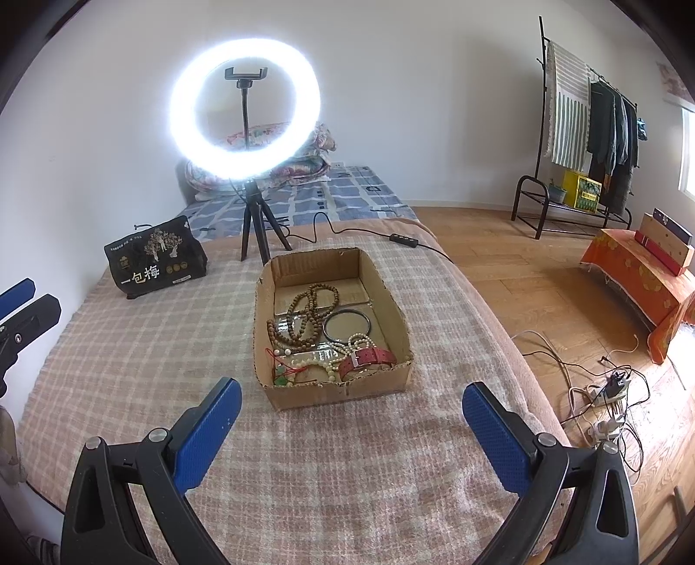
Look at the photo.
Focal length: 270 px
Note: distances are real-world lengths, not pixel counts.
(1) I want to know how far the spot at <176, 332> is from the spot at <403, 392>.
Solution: The vector from the spot at <176, 332> to the spot at <403, 392> has a length of 37.7 cm.
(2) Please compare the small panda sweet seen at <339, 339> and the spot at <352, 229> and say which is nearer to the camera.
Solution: I'd need a view that shows the small panda sweet, and this one doesn't.
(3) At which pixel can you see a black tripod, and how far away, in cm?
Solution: <256, 235>, 48.7 cm
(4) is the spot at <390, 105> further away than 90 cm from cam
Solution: Yes.
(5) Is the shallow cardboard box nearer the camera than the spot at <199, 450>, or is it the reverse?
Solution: Out of the shallow cardboard box and the spot at <199, 450>, closest to the camera is the spot at <199, 450>.
